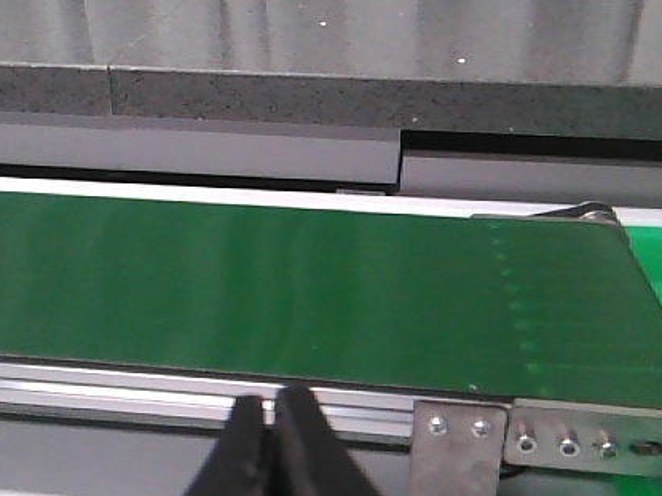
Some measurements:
Depth reading at the spot at (225, 448) in mm? A rough figure will do.
Roughly 94 millimetres from the viewpoint.
Depth reading at the spot at (608, 389) in mm? A rough figure will do.
Roughly 299 millimetres from the viewpoint.
Depth reading at the spot at (23, 233) in mm? A rough figure will do.
Roughly 397 millimetres from the viewpoint.
